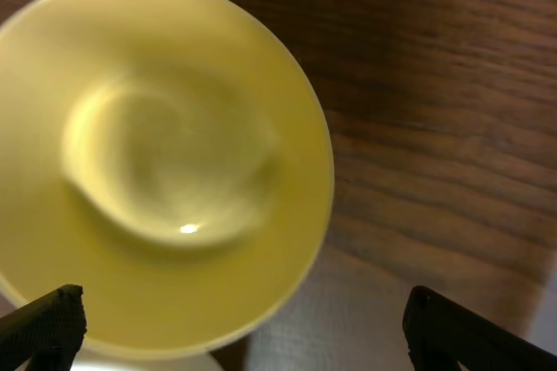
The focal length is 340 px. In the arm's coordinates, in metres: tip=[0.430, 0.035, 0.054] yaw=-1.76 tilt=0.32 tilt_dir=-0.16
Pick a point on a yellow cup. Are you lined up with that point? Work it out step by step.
Yellow cup: at (139, 154)
Where the gripper would land: (238, 251)
Offset right in the picture: about -0.044 m
Offset up in the picture: about 0.040 m
Picture right, in the arm's axes = (cos(yaw), sin(yaw)) = (cos(-1.76), sin(-1.76)) = (-0.188, -0.982)
Picture up, in the arm's axes = (-sin(yaw), cos(yaw)) = (0.982, -0.188)
Move = offset right * picture right + offset up * picture up = -0.044 * (-0.188, -0.982) + 0.040 * (0.982, -0.188) = (0.048, 0.036) m
New position = tip + move = (0.430, 0.035) + (0.048, 0.036) = (0.478, 0.071) m
Distance to move = sqrt(0.048^2 + 0.036^2) = 0.060 m
Lined up (within 0.02 m)? 0.060 >= 0.02, so no
